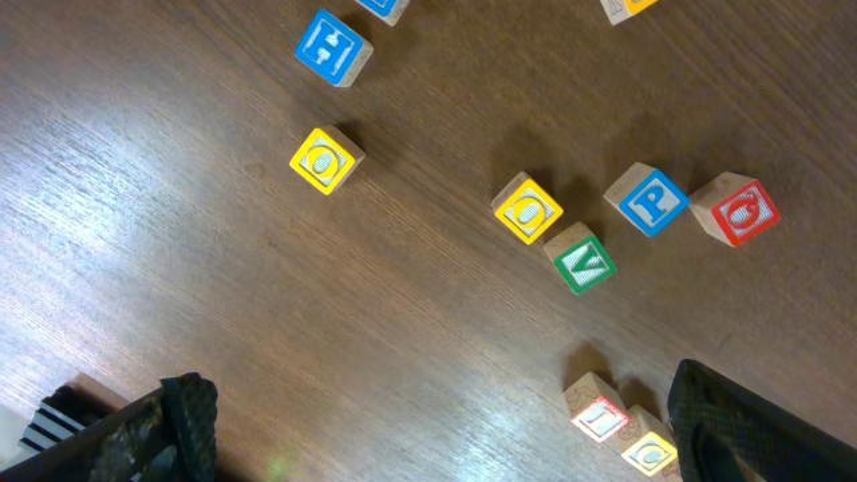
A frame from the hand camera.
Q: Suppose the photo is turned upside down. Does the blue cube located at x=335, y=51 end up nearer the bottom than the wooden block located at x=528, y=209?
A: yes
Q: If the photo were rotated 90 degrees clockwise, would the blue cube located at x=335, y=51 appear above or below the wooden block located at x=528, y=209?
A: above
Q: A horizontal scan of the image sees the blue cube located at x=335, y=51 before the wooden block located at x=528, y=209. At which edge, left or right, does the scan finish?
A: right
